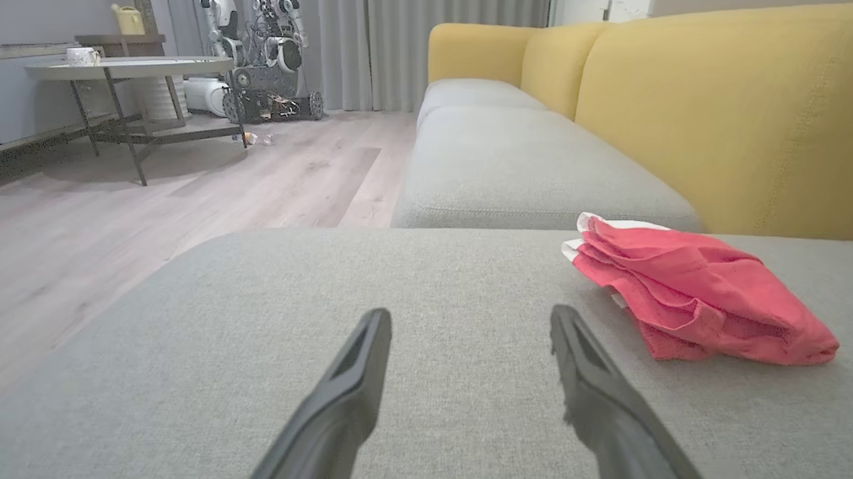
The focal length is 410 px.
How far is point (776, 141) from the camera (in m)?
0.640
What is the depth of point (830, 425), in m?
0.259
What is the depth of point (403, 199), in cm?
75.0
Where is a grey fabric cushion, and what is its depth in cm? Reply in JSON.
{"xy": [849, 449], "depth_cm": 24.5}
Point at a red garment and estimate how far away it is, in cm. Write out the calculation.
Pixel: (714, 304)
Endpoints: (594, 282), (818, 320)
Apparent size = √((818 − 594)² + (320 − 282)²) = 227 px
Actual size ≈ 15.6 cm
Depth = focal length × actual size / apparent size = 410 × 15.6 / 227 = 28.2 cm
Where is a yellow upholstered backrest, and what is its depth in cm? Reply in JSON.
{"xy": [785, 108], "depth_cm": 62.2}
